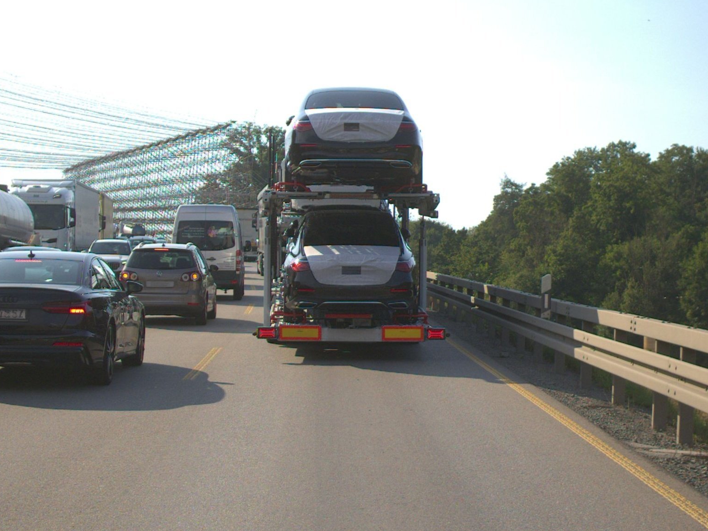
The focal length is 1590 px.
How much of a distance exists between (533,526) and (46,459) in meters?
4.01

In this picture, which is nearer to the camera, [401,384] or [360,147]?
[401,384]

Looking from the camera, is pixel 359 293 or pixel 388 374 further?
pixel 359 293

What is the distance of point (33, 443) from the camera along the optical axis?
12.2 m

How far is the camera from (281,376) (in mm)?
18774

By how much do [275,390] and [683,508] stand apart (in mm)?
8062

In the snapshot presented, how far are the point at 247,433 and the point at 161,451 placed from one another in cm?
136

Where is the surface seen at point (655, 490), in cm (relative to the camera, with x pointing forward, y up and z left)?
(1018, -144, -193)

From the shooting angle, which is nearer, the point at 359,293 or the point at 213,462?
the point at 213,462

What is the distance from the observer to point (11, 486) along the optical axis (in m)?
10.1

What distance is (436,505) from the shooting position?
376 inches

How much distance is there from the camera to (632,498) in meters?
9.87

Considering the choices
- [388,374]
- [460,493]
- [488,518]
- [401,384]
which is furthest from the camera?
[388,374]

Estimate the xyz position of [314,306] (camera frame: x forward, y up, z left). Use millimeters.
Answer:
(20882, -539, 518)

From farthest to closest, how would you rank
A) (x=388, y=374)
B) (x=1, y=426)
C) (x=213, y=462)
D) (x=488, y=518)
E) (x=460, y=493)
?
(x=388, y=374)
(x=1, y=426)
(x=213, y=462)
(x=460, y=493)
(x=488, y=518)

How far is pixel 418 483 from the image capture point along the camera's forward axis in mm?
10267

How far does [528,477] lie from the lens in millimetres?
10706

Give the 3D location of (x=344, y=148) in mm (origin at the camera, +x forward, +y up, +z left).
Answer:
(20632, 1502, 116)

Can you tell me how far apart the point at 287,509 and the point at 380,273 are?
37.9 feet

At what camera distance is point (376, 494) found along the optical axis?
9826mm

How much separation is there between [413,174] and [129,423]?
9.11 meters

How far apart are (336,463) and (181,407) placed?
4.21m

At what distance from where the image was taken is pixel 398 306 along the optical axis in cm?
2076
